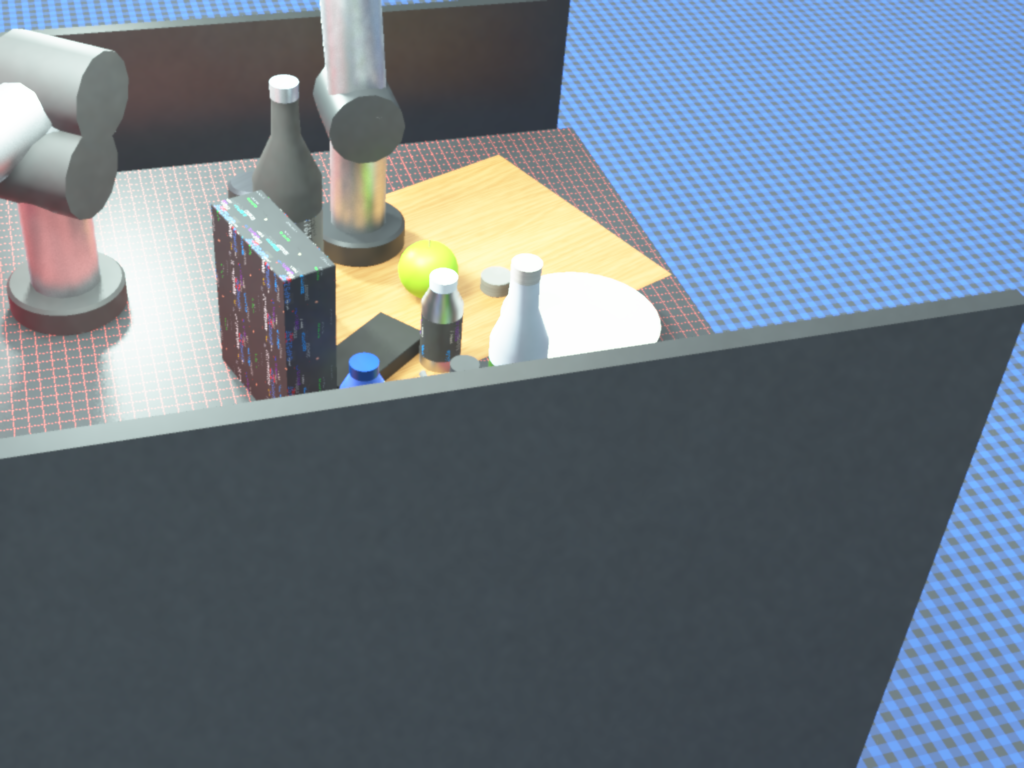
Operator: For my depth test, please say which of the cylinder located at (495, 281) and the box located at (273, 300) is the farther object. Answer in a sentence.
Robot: The cylinder is deeper.
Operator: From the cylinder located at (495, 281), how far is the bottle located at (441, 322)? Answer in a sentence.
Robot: It's about 0.18 meters.
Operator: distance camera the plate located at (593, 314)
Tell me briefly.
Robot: Approximately 1.70 meters.
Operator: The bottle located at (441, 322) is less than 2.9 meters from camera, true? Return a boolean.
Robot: true
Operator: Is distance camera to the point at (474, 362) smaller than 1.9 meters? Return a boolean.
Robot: true
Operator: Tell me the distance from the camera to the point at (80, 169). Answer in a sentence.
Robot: The point at (80, 169) sits about 1.49 meters away.
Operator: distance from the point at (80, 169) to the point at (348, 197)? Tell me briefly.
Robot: Estimated: 0.34 meters.
